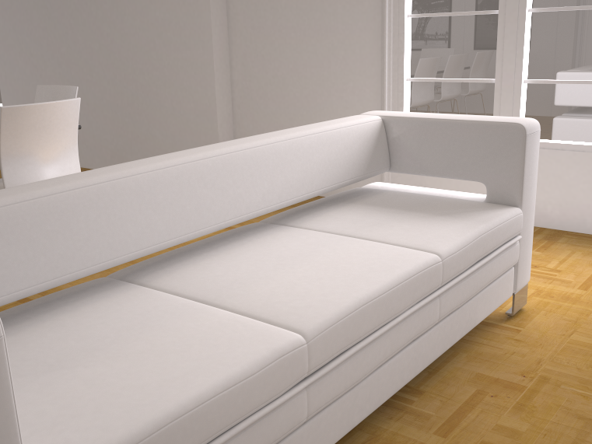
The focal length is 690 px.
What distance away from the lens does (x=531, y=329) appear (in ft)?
9.53

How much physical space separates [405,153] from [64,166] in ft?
6.23

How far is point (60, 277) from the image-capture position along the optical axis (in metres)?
1.83

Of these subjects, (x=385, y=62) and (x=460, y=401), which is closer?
(x=460, y=401)

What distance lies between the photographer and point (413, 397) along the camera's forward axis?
2390 mm

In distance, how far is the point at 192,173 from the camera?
2.22 metres

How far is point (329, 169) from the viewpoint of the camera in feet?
9.17

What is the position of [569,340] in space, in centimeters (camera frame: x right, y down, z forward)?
(110, 48, 279)

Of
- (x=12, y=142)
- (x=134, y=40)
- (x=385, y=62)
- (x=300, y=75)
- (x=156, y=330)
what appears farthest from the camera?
(x=134, y=40)

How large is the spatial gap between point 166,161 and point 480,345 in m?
1.46

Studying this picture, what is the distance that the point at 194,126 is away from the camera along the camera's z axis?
574 centimetres

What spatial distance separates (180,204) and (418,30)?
9.67 ft

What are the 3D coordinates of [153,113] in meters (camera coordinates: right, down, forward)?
(-1.24, -0.94, 6.01)

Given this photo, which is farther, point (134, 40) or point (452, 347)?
point (134, 40)

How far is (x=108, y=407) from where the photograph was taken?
54.3 inches

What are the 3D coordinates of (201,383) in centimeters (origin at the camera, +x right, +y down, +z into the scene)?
(-20, 35, 146)

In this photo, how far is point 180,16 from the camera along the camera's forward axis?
5.55 m

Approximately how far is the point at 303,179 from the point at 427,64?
2.29 m

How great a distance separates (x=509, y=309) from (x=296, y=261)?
1.28m

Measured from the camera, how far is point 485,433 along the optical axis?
7.12 feet

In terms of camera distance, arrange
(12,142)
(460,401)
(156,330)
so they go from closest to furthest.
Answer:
(156,330) → (460,401) → (12,142)

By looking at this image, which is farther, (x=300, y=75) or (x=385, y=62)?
(x=300, y=75)

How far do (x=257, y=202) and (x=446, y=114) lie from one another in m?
1.09
